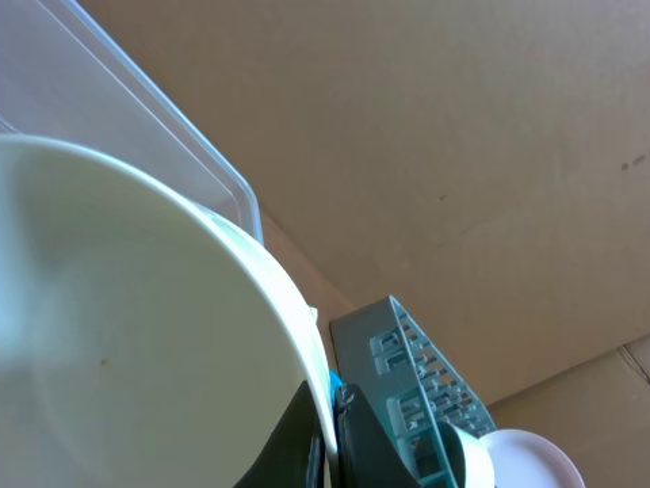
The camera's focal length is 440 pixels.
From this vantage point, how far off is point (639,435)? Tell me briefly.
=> Point (639,435) sits 41 inches from the camera.
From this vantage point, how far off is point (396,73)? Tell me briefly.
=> Point (396,73) sits 23 inches from the camera.
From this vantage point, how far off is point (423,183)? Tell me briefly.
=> Point (423,183) sits 28 inches from the camera.
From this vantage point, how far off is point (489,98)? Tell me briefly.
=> Point (489,98) sits 25 inches from the camera.
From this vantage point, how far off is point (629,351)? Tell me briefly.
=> Point (629,351) sits 46 inches from the camera.
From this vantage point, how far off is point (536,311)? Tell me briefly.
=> Point (536,311) sits 38 inches from the camera.
